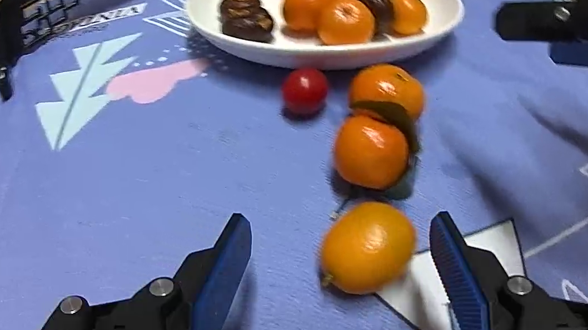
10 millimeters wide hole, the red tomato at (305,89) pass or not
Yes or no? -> no
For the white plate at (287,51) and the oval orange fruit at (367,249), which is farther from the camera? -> the white plate
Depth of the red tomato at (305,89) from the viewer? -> about 20.1 centimeters
